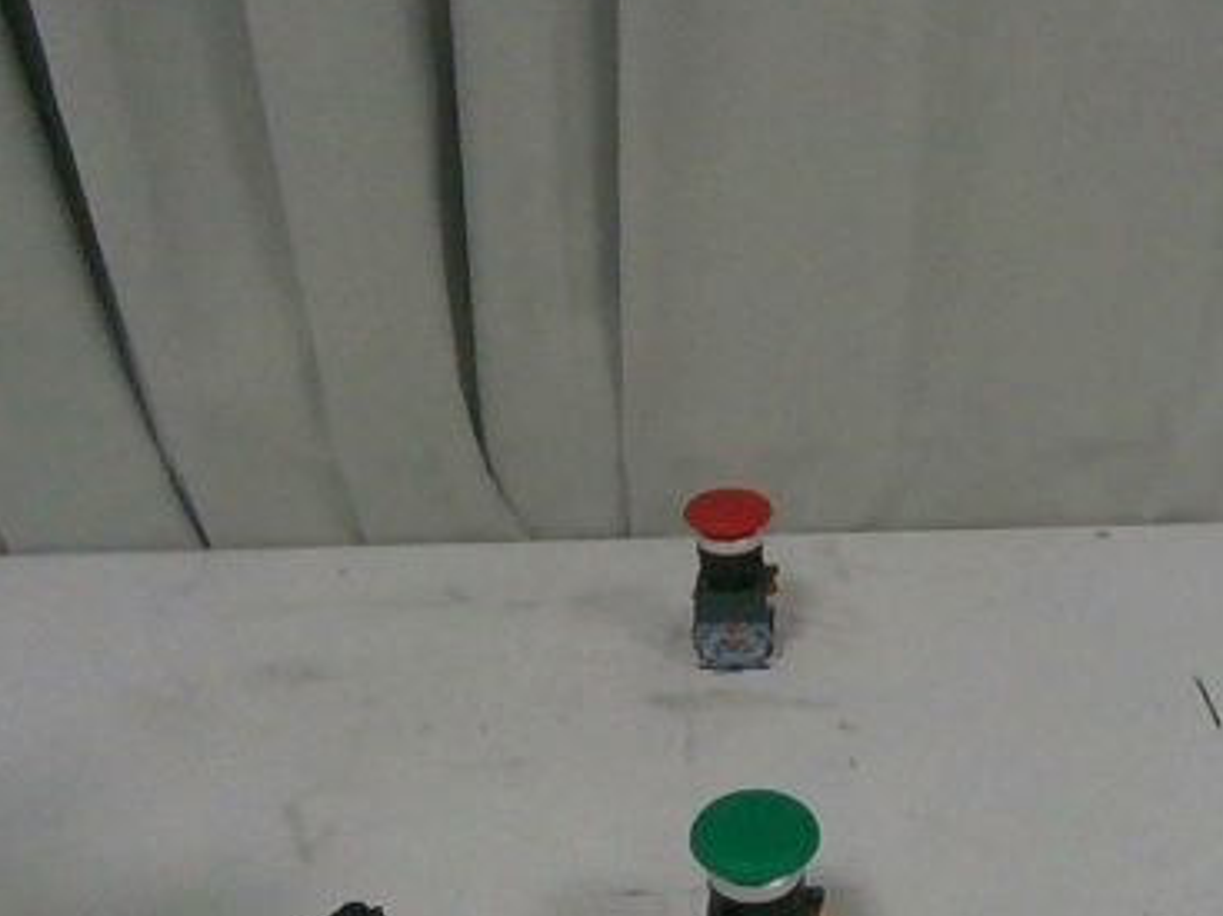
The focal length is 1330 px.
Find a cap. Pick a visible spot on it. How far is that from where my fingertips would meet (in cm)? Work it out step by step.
Where the fingertips would meet: at (875, 911), depth: about 10.0 cm
Cap: at (758, 837), depth: about 38.8 cm
Ahead = object depth - fingertip depth = 38.8 - 10.0 = 28.8 cm
Right of the fingertips: about -1.2 cm
Down from the fingertips: about 4.3 cm
Straight-line distance = sqrt(ahead^2 + right^2 + down^2) = sqrt(28.8^2 + (-1.2)^2 + 4.3^2) = 29.1 cm
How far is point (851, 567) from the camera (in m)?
0.680
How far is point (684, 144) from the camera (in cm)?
57.2
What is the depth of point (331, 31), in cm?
53.8
